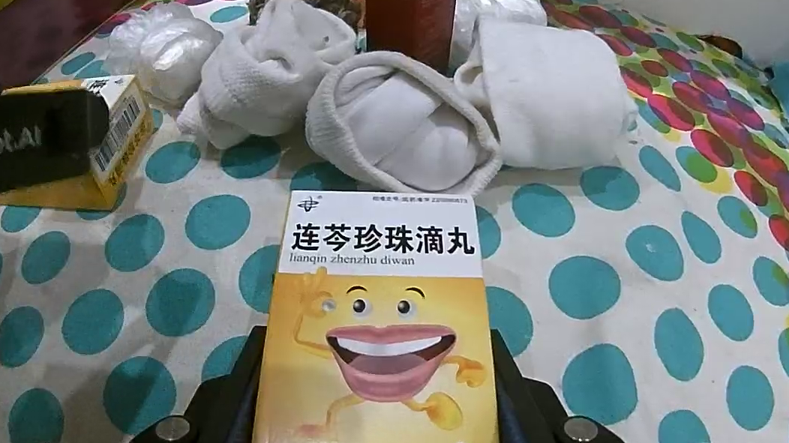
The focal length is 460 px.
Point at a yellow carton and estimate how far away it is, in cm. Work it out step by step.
Pixel: (376, 386)
Edges: (263, 357), (491, 366)
Span in the image = √((491 - 263)² + (366 - 357)²) = 228 px
True span ≈ 4.9 cm
Distance from the camera = focal length × true span / span in the image = 460 × 4.9 / 228 = 9.9 cm
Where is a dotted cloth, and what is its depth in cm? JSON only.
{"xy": [689, 291], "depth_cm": 13.8}
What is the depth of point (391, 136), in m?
0.14
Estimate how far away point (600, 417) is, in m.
0.11
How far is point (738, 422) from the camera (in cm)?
10.5
